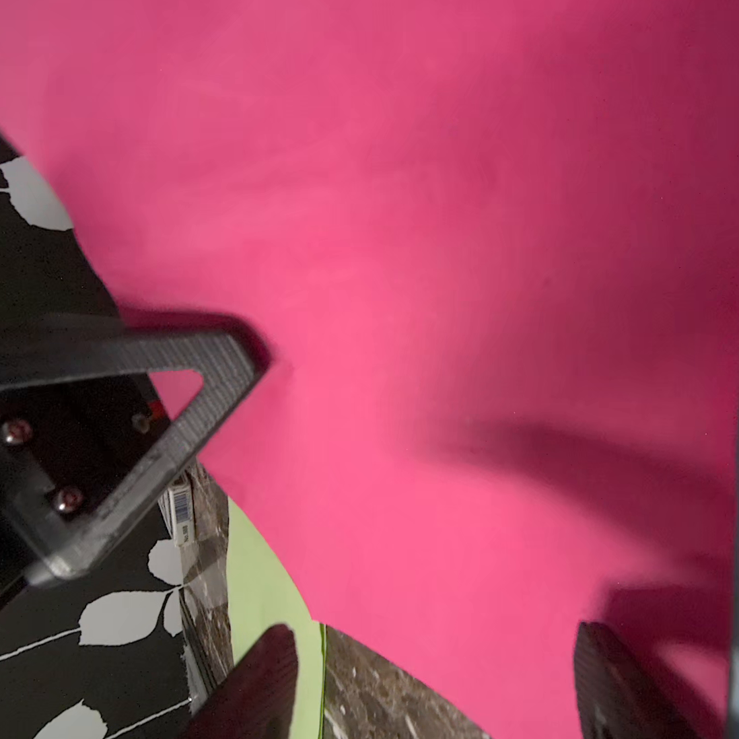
how far is the hand from the pink sheet near <430, 167> at the finger tips
Round it.
=> 0.09 metres
